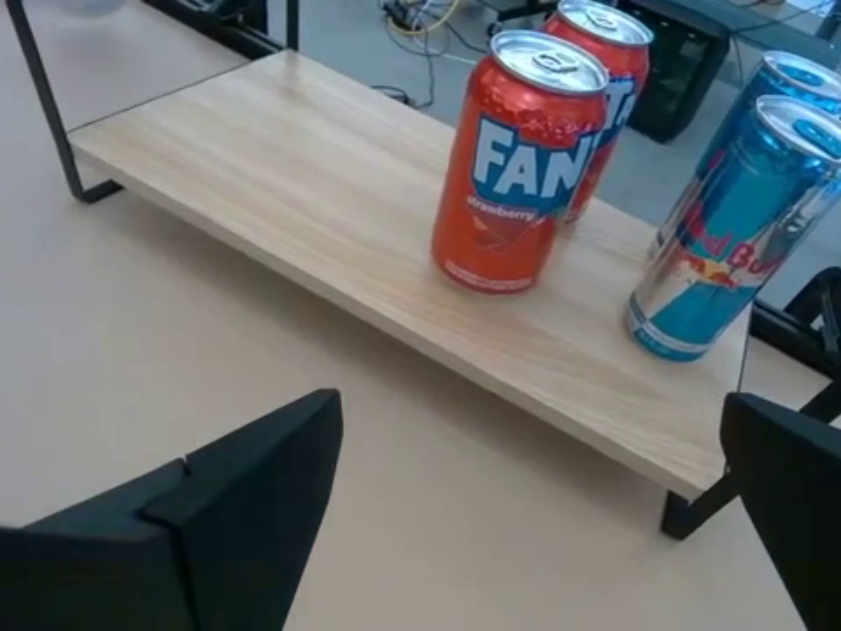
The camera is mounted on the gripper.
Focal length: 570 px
Approaching the orange-red Fanta strawberry can located at (533,113) to sweep it over to the blue-and-silver Red Bull can located at (794,158): come at it from the right or left, in camera terms?
Answer: left
Viewing the camera frame correctly, on which side of the gripper is the blue-and-silver Red Bull can located at (794,158), right or left?
Answer: right
